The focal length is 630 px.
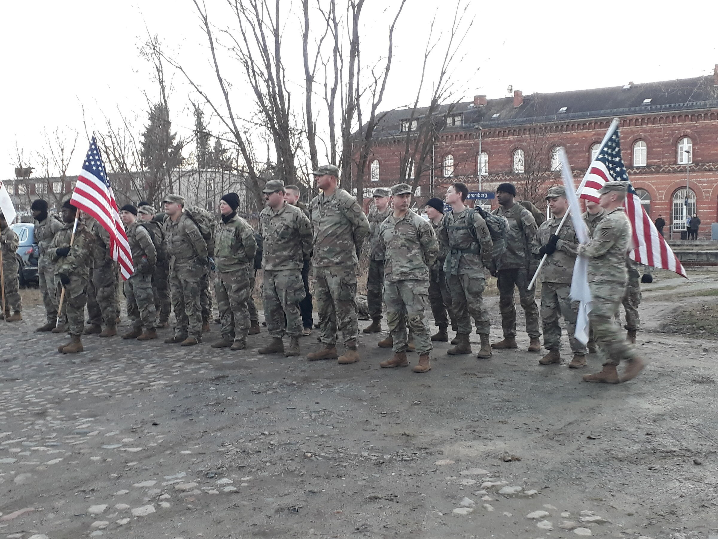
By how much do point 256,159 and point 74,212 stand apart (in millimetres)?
9210

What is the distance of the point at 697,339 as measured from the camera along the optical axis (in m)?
9.34

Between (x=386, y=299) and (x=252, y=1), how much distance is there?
10493 mm

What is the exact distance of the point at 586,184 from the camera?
760 centimetres

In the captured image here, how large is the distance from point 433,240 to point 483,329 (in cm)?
138

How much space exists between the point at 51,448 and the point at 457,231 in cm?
510

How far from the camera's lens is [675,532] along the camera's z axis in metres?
3.35

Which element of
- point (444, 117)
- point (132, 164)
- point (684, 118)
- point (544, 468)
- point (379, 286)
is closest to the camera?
point (544, 468)

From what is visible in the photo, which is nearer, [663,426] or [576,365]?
[663,426]

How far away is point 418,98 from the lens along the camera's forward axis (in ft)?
53.8

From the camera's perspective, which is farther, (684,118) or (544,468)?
(684,118)

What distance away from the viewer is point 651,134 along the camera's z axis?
153ft

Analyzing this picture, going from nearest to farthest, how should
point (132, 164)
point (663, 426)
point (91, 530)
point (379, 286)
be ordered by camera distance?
1. point (91, 530)
2. point (663, 426)
3. point (379, 286)
4. point (132, 164)

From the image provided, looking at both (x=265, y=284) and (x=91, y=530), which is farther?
(x=265, y=284)

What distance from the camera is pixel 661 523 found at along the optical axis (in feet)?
11.4

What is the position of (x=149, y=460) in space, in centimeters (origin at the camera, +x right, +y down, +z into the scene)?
(-154, 140, 462)

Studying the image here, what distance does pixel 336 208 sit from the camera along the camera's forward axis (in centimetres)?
784

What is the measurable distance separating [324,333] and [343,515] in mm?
4514

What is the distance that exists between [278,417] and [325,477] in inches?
58.7

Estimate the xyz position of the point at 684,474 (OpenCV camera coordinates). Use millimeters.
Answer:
(2143, 1346, 4141)

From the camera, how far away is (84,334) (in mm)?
10609

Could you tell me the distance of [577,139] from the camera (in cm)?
4756

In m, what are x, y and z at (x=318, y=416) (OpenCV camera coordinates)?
(-0.36, 1.31, 5.61)
